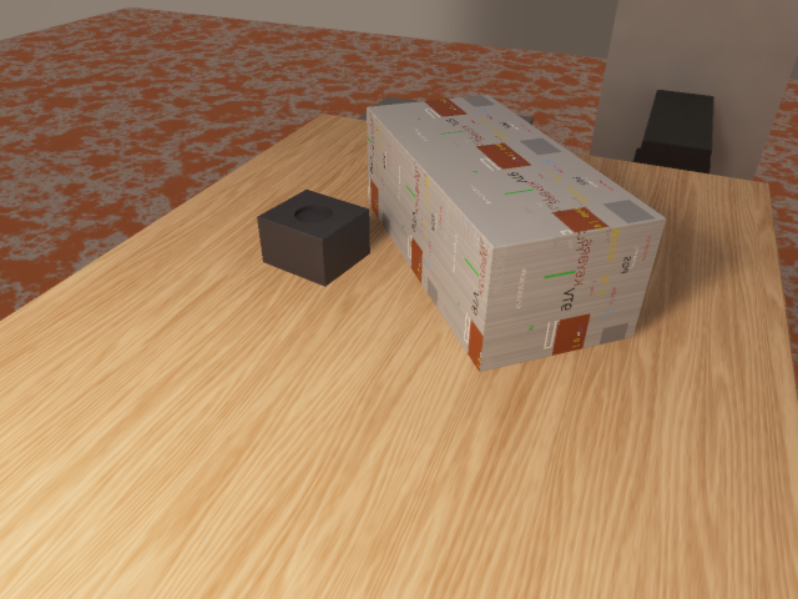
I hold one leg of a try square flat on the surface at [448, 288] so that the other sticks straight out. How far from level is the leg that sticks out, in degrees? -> 0 degrees
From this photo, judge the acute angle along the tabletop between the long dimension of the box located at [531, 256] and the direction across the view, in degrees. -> 71 degrees
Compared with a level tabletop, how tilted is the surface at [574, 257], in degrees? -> 90 degrees
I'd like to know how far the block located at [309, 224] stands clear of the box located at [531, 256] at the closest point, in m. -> 0.025 metres
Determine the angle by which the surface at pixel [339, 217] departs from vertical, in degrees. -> 90 degrees
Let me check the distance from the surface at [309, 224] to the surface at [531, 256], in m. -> 0.193 metres
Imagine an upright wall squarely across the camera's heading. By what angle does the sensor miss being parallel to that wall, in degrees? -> 35 degrees
